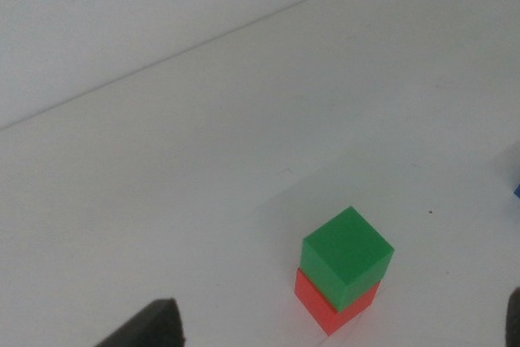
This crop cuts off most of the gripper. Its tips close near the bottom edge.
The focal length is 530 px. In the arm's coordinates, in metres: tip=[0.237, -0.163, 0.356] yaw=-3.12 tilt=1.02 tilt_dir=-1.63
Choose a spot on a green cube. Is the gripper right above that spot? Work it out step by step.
Green cube: pixel (346, 256)
Going straight down, the gripper lands: below the picture
Error right in the picture ≈ 0.031 m
Error up in the picture ≈ 0.155 m
Picture right, in the arm's axes = (cos(yaw), sin(yaw)) = (cos(-3.12), sin(-3.12)) = (-1.000, -0.022)
Picture up, in the arm's axes = (-sin(yaw), cos(yaw)) = (0.022, -1.000)
Move = error right × picture right + error up × picture up = 0.031 × (-1.000, -0.022) + 0.155 × (0.022, -1.000) = (-0.028, -0.156) m
New position = tip + move = (0.237, -0.163) + (-0.028, -0.156) = (0.209, -0.319) m
Distance to move = √((-0.028)² + (-0.156)²) = 0.158 m
Lined up (within 0.02 m)? 0.158 ≥ 0.02, so no
